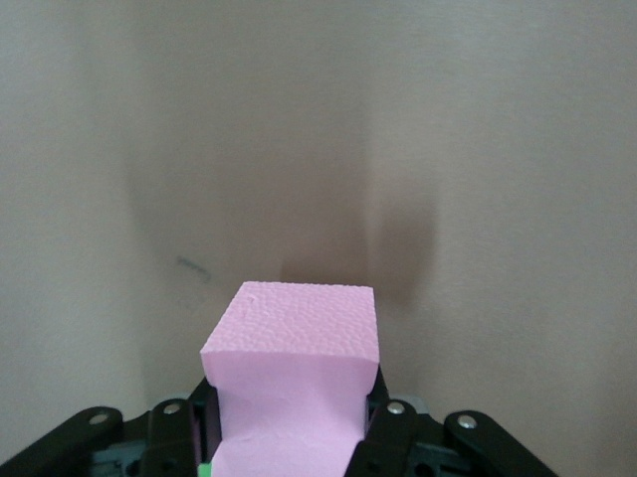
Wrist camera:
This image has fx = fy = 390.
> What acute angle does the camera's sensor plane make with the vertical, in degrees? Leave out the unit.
77
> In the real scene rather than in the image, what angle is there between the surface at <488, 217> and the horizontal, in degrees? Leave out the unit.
0
